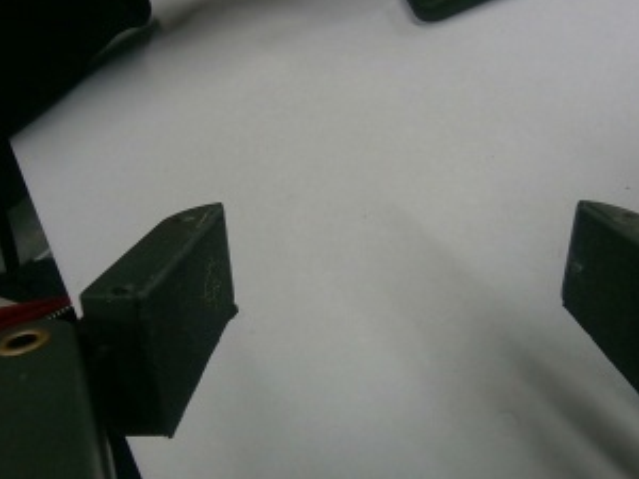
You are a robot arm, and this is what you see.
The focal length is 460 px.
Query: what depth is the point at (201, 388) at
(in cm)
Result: 17.0
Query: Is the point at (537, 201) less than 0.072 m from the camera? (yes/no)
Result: No
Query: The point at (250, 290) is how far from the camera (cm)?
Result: 18.5
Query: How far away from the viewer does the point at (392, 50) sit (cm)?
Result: 23.1
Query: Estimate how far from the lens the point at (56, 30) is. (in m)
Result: 0.304
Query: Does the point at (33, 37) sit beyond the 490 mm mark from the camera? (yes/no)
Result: No
